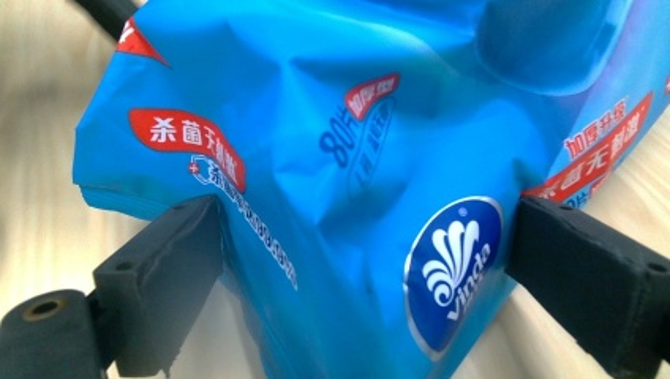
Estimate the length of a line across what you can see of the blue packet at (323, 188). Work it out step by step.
True span ≈ 14.7 cm
Endpoints: (81, 188), (596, 188)
Span in pixels = 596 - 81 = 515 px
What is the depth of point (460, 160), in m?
0.078
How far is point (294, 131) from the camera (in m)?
0.071
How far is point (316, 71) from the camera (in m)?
0.073
